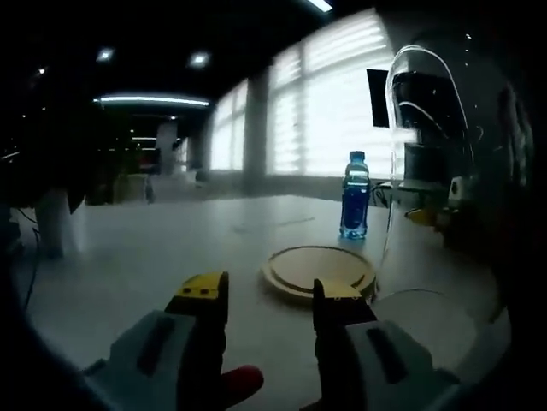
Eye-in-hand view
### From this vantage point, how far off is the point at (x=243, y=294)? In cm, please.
20.7 cm

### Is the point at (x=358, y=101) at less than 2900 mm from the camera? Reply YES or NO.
YES

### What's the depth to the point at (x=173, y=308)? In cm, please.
6.3 cm

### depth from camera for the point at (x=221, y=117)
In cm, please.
344.4 cm

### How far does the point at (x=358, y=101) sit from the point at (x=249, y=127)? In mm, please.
1795 mm

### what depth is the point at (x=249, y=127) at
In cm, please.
270.3 cm

